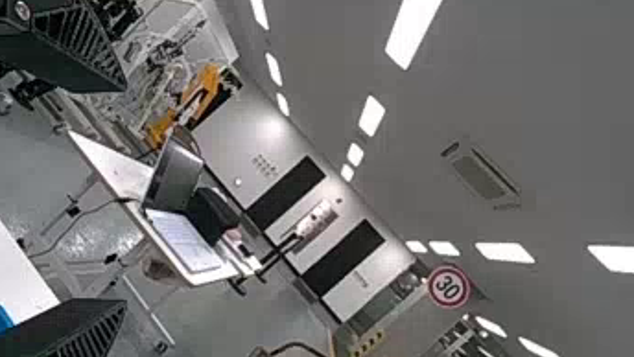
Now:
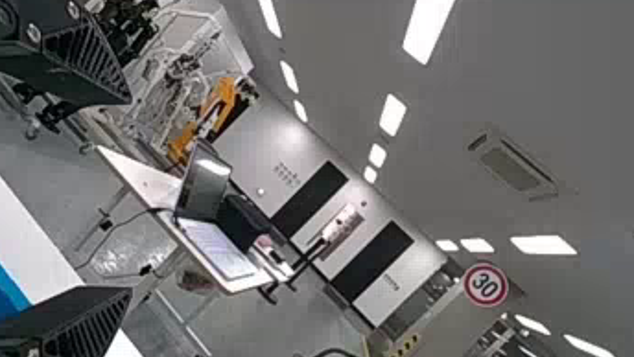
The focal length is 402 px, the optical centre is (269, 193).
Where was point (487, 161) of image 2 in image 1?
[458, 168]
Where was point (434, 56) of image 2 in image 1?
[414, 62]
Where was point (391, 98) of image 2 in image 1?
[371, 99]
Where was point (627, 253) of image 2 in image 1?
[580, 265]
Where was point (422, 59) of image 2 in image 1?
[403, 64]
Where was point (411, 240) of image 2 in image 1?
[383, 239]
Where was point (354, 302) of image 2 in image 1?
[323, 297]
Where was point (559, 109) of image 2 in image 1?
[527, 124]
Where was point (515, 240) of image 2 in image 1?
[479, 245]
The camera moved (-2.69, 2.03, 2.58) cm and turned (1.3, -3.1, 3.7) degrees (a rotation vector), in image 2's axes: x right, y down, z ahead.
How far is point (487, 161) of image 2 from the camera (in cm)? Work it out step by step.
In image 1: (458, 168)
Lens distortion: small
Without the rotation = (458, 168) rotated by (-1.3, 3.1, -3.7) degrees = (483, 163)
Disparity in x = 483 - 487 = -4 px, too small to triangulate
Depth by eye ~ 407.4 cm
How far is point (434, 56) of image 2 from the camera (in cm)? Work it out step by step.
In image 1: (414, 62)
Lens distortion: small
Without the rotation = (414, 62) rotated by (-1.3, 3.1, -3.7) degrees = (429, 60)
Disparity in x = 429 - 434 = -5 px, too small to triangulate
Depth by eye ~ 346.6 cm
